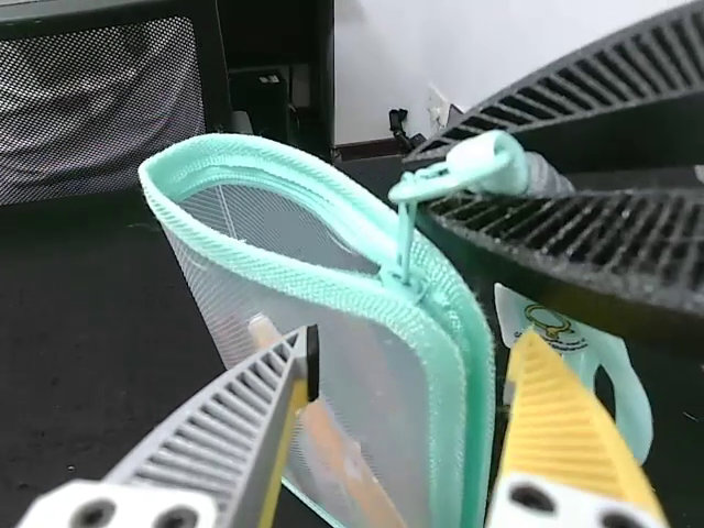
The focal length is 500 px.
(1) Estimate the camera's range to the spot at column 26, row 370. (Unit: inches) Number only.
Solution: 13.9
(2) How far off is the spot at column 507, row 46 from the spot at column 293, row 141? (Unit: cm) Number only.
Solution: 74.3
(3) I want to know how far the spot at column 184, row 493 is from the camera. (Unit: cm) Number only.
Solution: 7.7
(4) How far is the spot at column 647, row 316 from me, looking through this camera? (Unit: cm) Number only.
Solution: 7.8
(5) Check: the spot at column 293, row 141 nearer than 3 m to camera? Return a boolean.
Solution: True
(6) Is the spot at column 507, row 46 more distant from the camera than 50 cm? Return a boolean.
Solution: True
